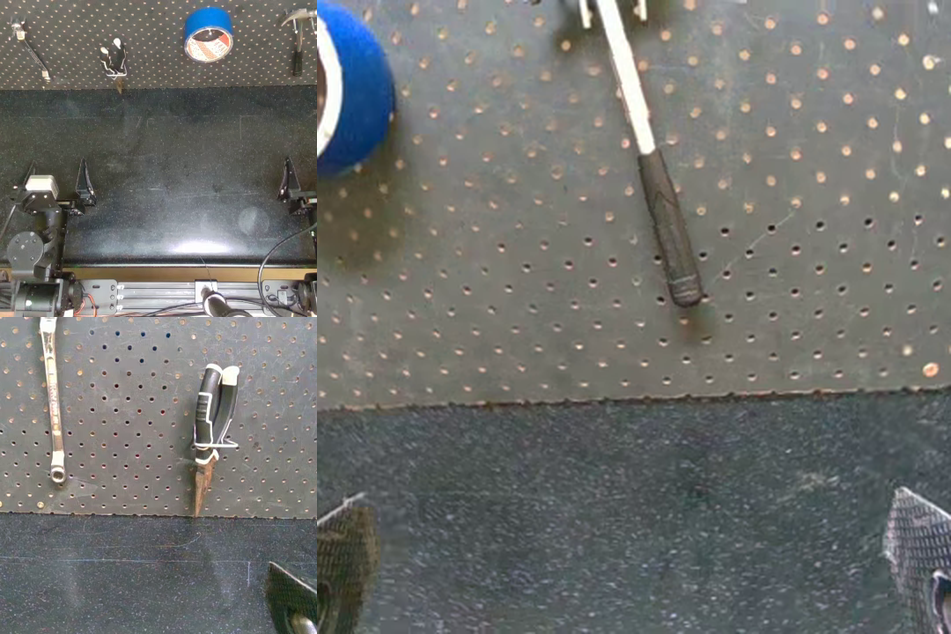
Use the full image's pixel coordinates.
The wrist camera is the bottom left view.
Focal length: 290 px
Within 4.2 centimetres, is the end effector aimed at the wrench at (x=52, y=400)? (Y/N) N
